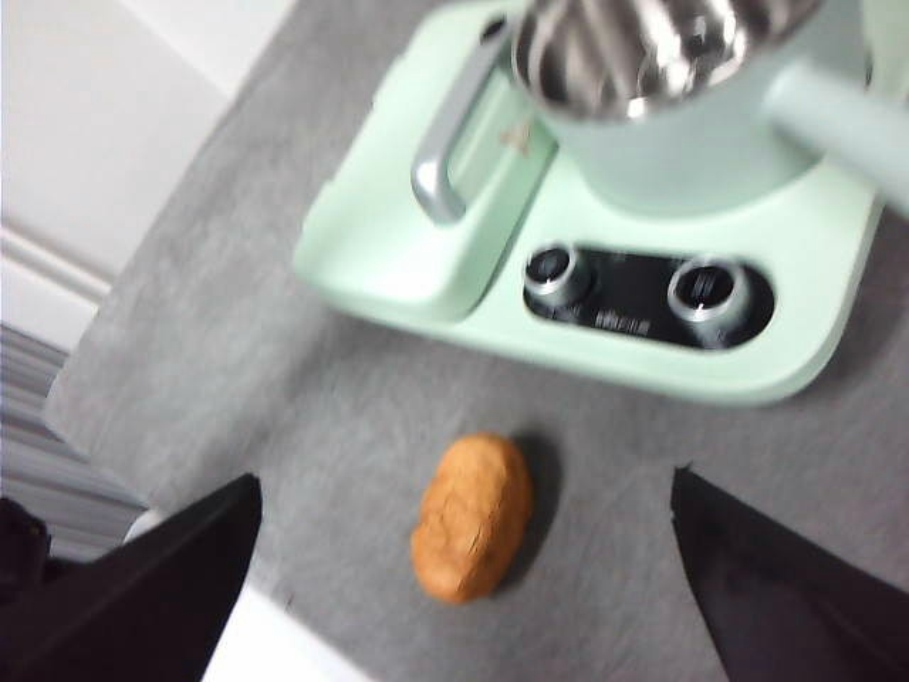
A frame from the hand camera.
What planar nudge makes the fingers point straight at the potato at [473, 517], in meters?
0.003 right and 0.138 down
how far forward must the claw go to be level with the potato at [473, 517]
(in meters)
0.177
